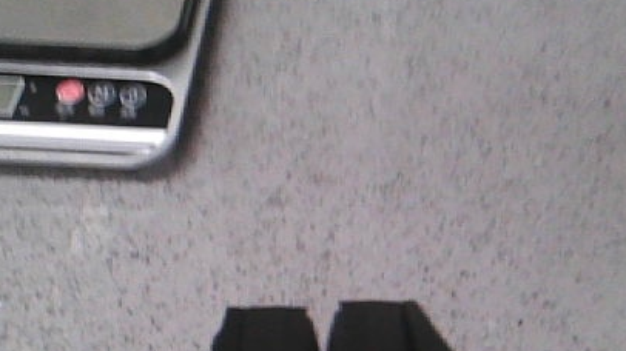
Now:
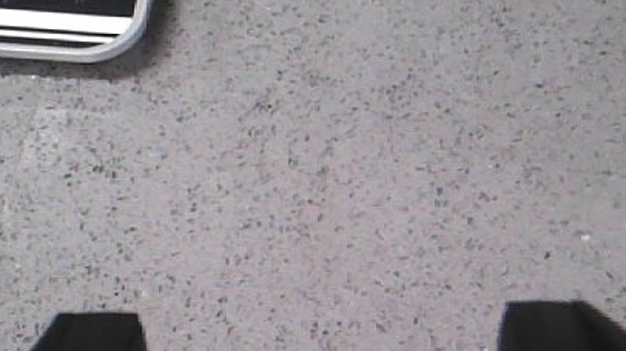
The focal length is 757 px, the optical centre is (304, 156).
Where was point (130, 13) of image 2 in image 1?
[164, 128]
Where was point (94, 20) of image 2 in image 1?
[135, 134]
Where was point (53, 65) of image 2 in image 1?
[98, 171]
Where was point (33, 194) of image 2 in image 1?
[79, 277]
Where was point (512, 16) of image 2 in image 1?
[484, 126]
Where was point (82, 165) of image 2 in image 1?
[121, 252]
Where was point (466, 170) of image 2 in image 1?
[448, 251]
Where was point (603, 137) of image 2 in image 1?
[564, 224]
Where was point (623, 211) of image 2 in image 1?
[584, 285]
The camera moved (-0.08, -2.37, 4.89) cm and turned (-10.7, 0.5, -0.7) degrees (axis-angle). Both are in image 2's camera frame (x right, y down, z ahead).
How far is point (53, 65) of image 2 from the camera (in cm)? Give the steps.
In image 1: (98, 171)
Lens distortion: small
Corrected for the turn = (98, 171) rotated by (10.7, -0.5, 0.7) degrees = (89, 26)
Disparity in y = 26 - 65 = -39 px
Pixels from centre = 26 - 156 = -130 px
Depth = (focal length * move down - pixels from centre * move ahead) / disparity = (757 * (-2.37) - (-130) * 4.89) / (-39) = (-1794.09 - (-635.7)) / (-39) = -1158.39 / (-39) = 29.7 cm
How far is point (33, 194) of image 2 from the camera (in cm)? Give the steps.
In image 1: (79, 277)
Lens distortion: small
Corrected for the turn = (79, 277) rotated by (10.7, -0.5, 0.7) degrees = (74, 132)
Disparity in y = 132 - 194 = -62 px
Pixels from centre = 132 - 156 = -24 px
Depth = (focal length * move down - pixels from centre * move ahead) / disparity = (757 * (-2.37) - (-24) * 4.89) / (-62) = (-1794.09 - (-117.36)) / (-62) = -1676.73 / (-62) = 27.0 cm
